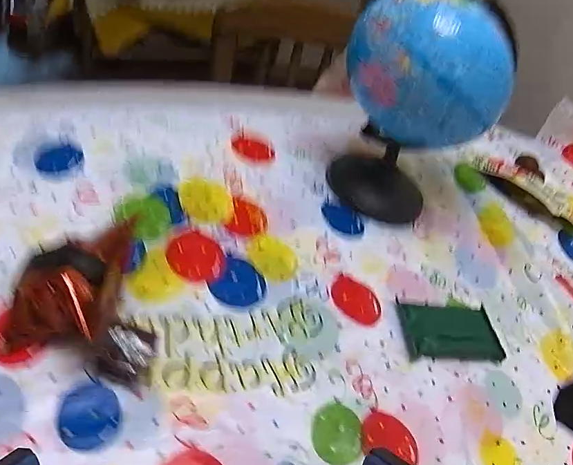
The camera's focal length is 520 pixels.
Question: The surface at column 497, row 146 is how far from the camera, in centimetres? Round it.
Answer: roughly 63 cm

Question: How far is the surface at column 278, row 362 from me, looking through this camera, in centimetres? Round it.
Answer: roughly 32 cm

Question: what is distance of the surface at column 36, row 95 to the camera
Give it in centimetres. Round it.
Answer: roughly 47 cm

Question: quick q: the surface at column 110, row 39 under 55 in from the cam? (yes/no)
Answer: no

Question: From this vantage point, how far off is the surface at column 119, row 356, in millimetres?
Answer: roughly 270 mm

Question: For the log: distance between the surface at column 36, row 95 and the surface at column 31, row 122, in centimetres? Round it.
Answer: roughly 5 cm

